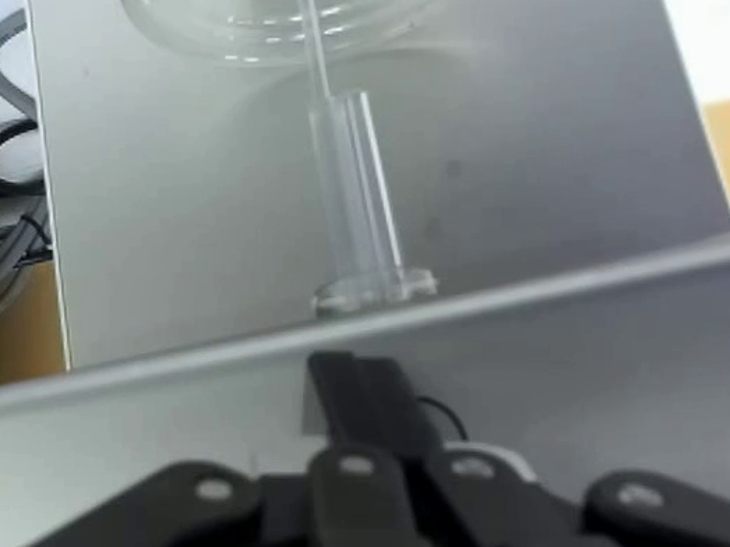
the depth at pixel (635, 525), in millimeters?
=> Depth: 123mm.
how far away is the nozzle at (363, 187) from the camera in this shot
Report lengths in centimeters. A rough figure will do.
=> It's roughly 23cm from the lens.
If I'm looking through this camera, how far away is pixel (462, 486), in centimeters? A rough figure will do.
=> Around 13cm.
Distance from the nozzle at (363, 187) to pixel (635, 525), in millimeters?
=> Just about 118mm.
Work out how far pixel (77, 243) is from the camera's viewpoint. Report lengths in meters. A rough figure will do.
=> Roughly 0.29m from the viewpoint.
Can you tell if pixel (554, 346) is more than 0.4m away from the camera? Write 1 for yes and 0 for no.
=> 0
